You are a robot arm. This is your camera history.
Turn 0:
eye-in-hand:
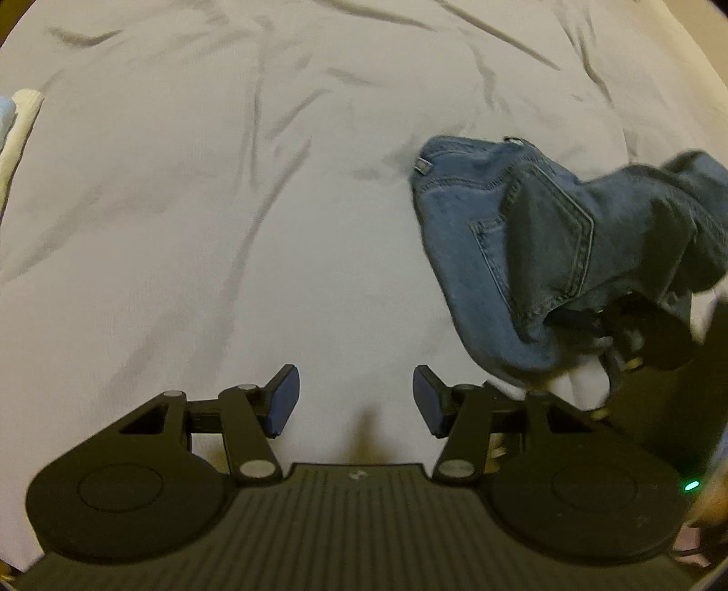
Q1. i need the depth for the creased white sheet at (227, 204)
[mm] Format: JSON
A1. {"result_mm": 254}

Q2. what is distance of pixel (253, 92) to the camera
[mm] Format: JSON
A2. {"result_mm": 279}

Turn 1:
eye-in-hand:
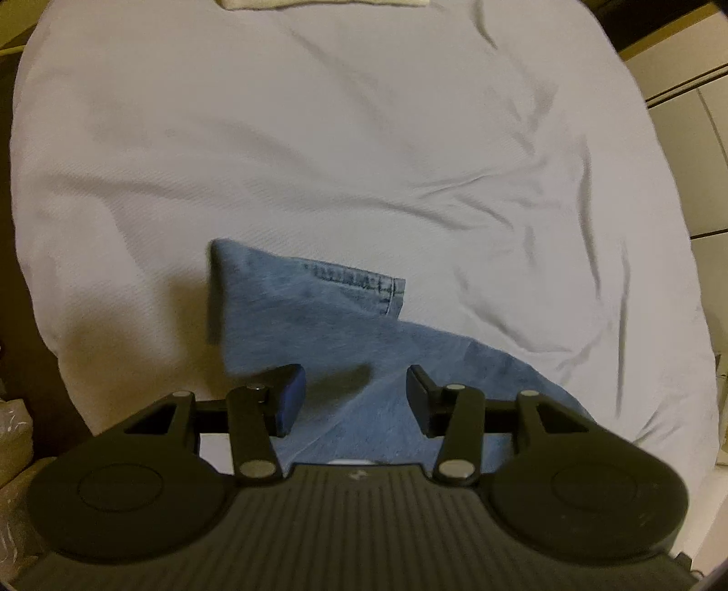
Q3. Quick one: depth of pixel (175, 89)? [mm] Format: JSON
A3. {"result_mm": 251}

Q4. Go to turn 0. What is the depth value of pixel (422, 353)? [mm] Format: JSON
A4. {"result_mm": 260}

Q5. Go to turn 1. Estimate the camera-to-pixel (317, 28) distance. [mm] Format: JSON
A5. {"result_mm": 305}

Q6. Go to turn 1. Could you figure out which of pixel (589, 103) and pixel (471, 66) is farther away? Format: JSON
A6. {"result": "pixel (589, 103)"}

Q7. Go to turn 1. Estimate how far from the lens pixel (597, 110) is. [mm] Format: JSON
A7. {"result_mm": 495}

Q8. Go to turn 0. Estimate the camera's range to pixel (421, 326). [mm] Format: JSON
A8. {"result_mm": 266}

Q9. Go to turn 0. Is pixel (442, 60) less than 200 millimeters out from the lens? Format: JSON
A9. {"result": false}

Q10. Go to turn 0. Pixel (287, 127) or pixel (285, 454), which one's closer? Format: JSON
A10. {"result": "pixel (285, 454)"}

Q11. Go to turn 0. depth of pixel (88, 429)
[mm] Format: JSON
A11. {"result_mm": 191}

